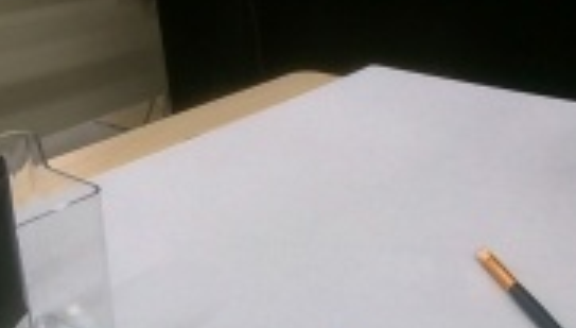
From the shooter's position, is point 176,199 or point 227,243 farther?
point 176,199

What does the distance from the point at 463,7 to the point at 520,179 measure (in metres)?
1.01

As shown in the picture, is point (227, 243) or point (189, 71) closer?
point (227, 243)

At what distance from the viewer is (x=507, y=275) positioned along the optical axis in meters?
0.38

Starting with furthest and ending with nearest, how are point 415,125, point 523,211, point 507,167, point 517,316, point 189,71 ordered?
1. point 189,71
2. point 415,125
3. point 507,167
4. point 523,211
5. point 517,316

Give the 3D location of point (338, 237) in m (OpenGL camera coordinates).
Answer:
(0.032, -0.045, -0.434)

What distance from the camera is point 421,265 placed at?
40.1 cm

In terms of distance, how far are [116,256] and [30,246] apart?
0.14 meters

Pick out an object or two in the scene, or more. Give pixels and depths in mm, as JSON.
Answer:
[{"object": "holder", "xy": [52, 265], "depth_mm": 285}]

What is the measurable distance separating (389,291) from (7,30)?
5.109ft

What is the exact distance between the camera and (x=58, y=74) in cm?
183.9

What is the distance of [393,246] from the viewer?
1.384 feet

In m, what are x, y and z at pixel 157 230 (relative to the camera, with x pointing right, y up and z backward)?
(-0.083, -0.042, -0.441)

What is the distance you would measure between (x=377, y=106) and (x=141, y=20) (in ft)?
4.93

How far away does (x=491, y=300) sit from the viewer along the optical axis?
1.207ft

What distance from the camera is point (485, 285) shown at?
38.2 cm

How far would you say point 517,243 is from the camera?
0.42 meters

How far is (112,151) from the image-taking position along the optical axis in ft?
2.02
